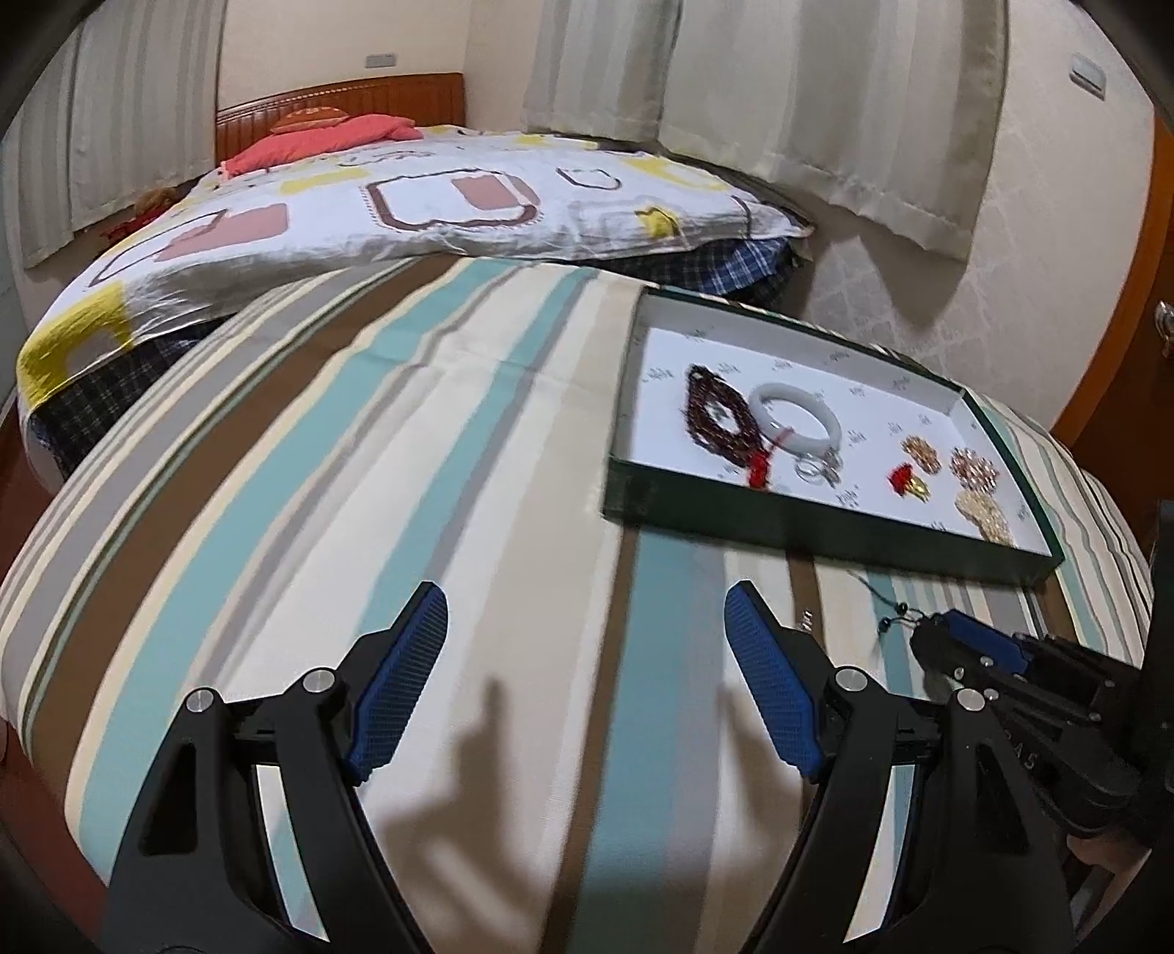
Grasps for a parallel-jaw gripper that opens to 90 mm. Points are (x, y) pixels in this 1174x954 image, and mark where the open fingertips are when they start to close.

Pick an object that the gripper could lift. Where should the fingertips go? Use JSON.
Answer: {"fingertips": [[892, 459], [916, 508]]}

